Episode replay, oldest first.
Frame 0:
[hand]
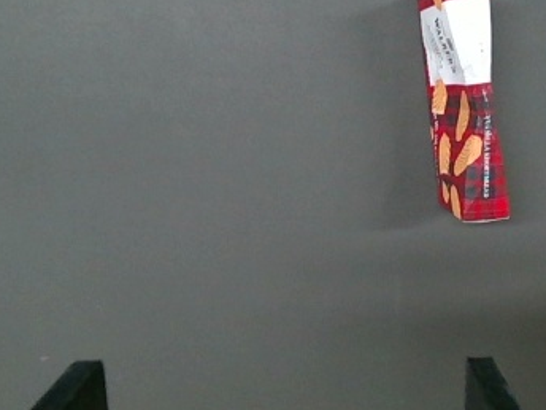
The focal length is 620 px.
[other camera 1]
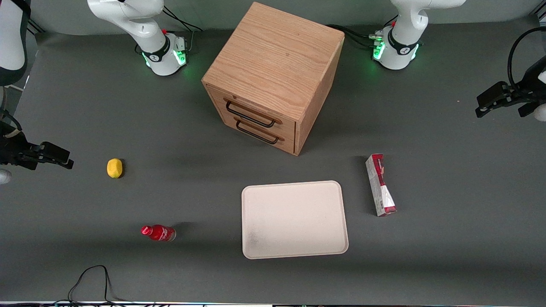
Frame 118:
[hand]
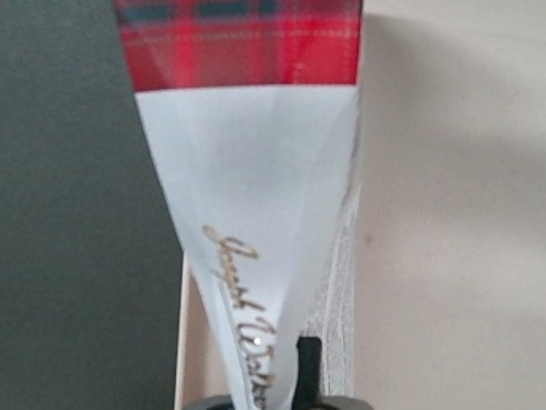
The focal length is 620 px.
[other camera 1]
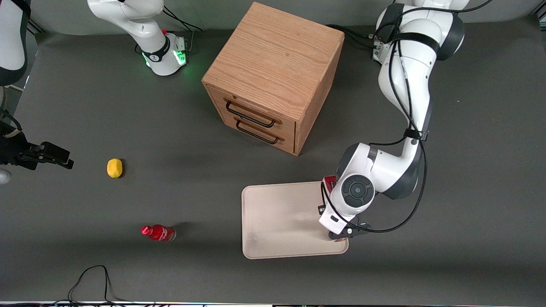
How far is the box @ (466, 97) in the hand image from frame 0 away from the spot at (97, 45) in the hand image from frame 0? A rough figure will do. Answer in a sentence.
It's about 14 inches.
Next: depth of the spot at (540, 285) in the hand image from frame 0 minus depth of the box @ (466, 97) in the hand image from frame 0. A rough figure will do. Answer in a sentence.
I'd say 5 inches.
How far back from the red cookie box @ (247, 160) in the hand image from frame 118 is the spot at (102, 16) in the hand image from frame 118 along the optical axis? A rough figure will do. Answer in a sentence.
I'd say 5 inches.
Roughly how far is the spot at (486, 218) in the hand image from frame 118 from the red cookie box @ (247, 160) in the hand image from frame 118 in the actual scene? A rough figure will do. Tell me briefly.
Roughly 6 inches.
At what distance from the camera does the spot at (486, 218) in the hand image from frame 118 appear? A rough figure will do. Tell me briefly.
9 inches, roughly.
